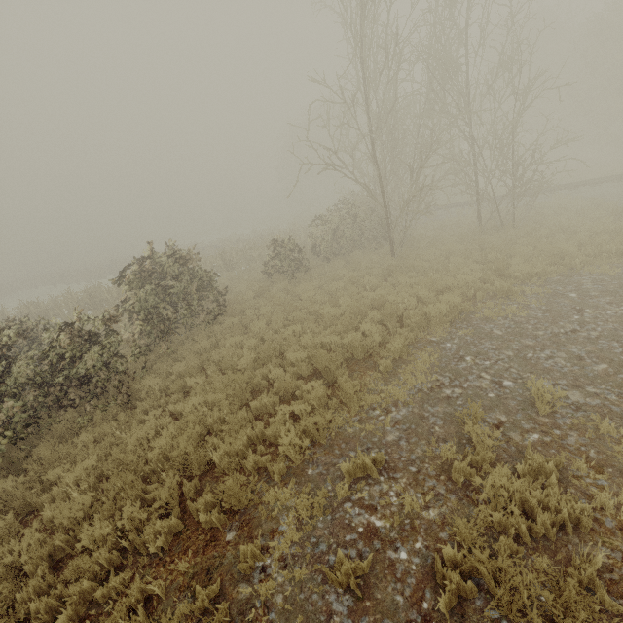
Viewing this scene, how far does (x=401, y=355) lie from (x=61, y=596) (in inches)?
275

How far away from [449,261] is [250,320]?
8.38m

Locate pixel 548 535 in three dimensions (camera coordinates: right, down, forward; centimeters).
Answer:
(269, 254, 353)

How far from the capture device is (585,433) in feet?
15.2

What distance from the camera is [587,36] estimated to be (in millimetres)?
23141

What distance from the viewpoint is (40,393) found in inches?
289

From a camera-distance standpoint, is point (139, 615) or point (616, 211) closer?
point (139, 615)

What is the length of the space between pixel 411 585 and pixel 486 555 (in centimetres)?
98

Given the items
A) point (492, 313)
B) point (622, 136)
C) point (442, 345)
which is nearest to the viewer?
point (442, 345)

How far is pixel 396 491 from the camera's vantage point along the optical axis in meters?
4.46

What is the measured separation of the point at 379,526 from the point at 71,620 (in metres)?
3.89

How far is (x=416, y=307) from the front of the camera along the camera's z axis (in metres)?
10.0

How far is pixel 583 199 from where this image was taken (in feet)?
57.7

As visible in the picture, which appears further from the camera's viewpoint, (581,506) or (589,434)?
(589,434)

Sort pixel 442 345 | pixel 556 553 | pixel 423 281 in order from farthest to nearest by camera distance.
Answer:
pixel 423 281 > pixel 442 345 > pixel 556 553

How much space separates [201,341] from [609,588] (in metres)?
9.81

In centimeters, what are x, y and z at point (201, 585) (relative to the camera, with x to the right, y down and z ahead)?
(-137, 342, 389)

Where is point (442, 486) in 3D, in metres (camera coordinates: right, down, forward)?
(1.84, 2.45, 4.38)

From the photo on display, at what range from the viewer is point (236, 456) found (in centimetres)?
559

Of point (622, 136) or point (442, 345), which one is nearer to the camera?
point (442, 345)

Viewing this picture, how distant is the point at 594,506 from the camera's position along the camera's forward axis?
3479mm
